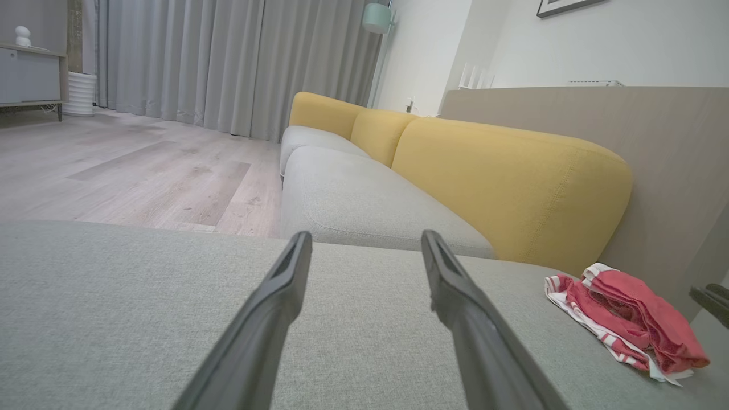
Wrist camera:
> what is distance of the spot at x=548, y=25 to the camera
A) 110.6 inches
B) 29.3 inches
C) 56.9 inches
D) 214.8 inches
C
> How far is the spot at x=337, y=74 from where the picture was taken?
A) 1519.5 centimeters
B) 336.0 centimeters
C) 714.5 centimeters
B
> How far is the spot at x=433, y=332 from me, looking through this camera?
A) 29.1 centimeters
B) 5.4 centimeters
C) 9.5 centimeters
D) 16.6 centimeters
A
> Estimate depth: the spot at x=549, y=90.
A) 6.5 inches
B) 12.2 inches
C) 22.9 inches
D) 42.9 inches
D
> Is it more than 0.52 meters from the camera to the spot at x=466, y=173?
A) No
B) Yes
B
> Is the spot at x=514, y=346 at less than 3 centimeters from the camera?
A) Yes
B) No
B
